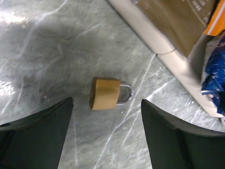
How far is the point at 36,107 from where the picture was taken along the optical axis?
13.9 cm

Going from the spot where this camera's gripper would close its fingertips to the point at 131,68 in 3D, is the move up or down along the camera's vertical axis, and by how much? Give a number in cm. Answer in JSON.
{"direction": "up", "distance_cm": 3.9}

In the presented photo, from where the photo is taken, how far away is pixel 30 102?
0.444 ft

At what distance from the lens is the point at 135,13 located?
0.13 metres

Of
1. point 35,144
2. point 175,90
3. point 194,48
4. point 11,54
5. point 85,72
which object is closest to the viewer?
point 35,144

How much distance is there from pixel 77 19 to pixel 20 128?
0.11m

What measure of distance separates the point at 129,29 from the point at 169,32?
4.4 centimetres

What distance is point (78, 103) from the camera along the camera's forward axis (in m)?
0.16

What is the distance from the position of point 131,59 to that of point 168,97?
105 millimetres

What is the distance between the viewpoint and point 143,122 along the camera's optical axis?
136 mm

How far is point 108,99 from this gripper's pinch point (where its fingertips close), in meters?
0.01

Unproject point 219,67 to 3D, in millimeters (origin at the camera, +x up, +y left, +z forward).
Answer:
(19, -116, 147)

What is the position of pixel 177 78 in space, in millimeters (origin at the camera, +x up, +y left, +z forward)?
(11, -103, 216)

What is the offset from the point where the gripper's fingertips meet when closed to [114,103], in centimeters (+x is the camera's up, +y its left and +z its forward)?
(-0.4, -0.9, 1.8)

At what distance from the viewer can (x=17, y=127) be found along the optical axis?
0.230ft

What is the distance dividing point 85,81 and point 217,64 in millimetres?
145

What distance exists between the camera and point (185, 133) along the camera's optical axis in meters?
0.06

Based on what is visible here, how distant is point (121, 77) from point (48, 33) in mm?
94

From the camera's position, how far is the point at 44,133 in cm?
9.0

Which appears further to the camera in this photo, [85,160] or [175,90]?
[175,90]

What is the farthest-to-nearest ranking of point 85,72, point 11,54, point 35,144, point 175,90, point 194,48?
point 175,90
point 194,48
point 85,72
point 11,54
point 35,144

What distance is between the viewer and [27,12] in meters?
0.11

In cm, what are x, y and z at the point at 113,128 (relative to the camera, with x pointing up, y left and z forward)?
(-6.1, -0.2, 19.5)

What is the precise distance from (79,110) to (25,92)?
0.06 metres

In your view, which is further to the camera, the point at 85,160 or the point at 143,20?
the point at 85,160

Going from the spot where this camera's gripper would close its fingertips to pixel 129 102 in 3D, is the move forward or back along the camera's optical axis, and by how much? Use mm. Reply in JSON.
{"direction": "forward", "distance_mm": 45}

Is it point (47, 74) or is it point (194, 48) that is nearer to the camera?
point (47, 74)
